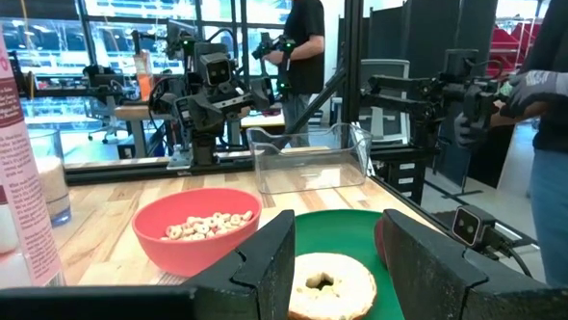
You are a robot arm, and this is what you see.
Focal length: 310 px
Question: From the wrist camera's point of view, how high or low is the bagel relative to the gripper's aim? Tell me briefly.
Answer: Nudge it 6.6 inches down.

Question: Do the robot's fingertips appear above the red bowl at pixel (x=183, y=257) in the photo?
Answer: Yes.

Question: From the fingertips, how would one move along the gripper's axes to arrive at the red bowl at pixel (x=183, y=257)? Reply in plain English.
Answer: Looks like 5.7 inches to the left, 5.6 inches down and 7.0 inches forward.

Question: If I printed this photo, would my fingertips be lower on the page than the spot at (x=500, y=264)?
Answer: No.

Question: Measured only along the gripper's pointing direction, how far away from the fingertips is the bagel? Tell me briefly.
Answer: It's 6.5 inches.

